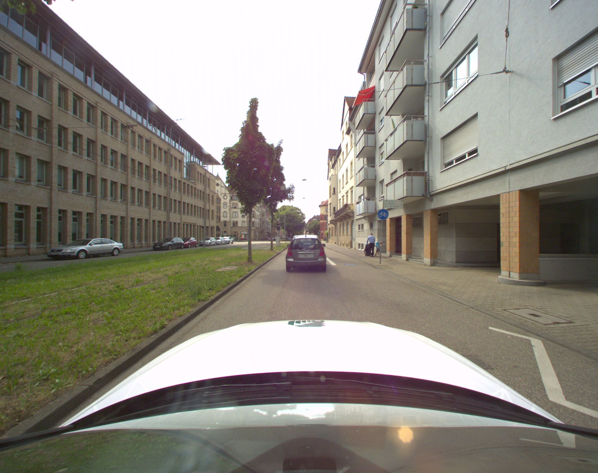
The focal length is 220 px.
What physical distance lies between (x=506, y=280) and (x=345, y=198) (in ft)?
88.1

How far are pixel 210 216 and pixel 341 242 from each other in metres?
29.1

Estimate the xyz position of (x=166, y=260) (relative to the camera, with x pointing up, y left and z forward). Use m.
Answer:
(-1.48, 8.03, 13.14)

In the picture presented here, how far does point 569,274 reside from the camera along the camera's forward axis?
21.9 ft

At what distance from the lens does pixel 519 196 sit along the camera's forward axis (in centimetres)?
661

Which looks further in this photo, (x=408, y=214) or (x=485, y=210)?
(x=408, y=214)

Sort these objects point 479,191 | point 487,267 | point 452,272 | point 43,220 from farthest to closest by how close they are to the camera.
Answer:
point 43,220
point 487,267
point 452,272
point 479,191

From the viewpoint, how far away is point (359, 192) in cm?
2494

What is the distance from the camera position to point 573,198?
9.36 metres

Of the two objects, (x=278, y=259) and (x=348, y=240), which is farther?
(x=348, y=240)

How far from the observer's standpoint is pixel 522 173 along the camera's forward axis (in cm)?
649

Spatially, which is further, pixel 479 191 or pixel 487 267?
pixel 487 267

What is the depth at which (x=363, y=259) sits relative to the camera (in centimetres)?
1463

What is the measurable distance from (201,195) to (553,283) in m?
47.1

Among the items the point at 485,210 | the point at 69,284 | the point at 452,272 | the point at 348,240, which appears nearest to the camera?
the point at 69,284

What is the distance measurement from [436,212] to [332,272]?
6251mm

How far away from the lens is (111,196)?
2386 cm

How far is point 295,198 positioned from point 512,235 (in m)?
16.2

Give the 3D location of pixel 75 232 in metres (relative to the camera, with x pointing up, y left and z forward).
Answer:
(0.26, 20.21, 19.89)

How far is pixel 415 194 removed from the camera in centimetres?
1136

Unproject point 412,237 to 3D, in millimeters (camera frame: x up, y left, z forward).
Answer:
(-126, -6656, 13677)

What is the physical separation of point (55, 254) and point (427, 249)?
22.4 m

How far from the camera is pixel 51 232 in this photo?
1753 cm
